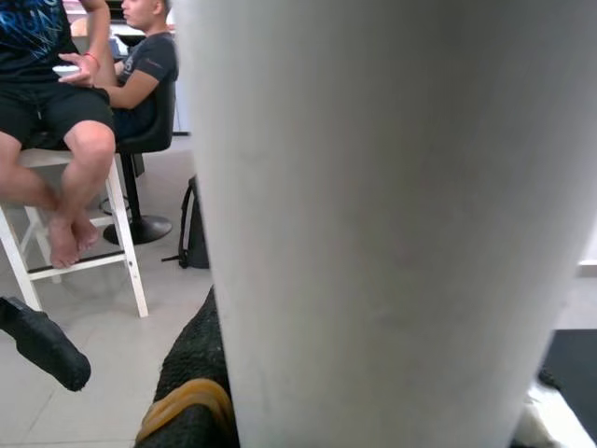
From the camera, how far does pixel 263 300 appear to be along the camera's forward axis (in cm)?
5.6

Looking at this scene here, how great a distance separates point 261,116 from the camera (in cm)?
4.7

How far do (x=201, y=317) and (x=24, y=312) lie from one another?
0.211m

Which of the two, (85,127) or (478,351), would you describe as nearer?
(478,351)

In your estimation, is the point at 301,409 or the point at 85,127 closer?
the point at 301,409

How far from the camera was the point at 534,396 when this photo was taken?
0.064 metres

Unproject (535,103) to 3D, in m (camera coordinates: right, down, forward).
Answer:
(0.027, -0.013, 0.042)

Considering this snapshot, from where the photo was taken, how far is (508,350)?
56 millimetres

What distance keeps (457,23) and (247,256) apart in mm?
39

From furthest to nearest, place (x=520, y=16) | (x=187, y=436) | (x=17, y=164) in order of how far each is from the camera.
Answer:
(x=17, y=164) → (x=187, y=436) → (x=520, y=16)

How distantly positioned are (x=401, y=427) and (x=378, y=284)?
0.028 meters

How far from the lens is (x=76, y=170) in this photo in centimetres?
109.7

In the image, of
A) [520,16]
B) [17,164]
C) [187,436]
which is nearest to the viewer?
[520,16]

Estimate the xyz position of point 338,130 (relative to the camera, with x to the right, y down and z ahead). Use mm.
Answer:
(5, -10, 45)

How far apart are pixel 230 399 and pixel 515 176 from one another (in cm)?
5.8

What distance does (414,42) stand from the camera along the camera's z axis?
0.132 feet

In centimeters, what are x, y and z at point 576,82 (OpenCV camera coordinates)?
(3.1, -1.5, 4.2)

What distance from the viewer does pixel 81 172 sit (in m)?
1.098

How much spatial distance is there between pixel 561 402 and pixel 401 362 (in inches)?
1.25

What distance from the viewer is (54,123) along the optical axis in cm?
107.9

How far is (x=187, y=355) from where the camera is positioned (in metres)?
0.068

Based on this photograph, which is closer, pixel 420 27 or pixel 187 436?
pixel 420 27

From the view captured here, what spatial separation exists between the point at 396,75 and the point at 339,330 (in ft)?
0.115
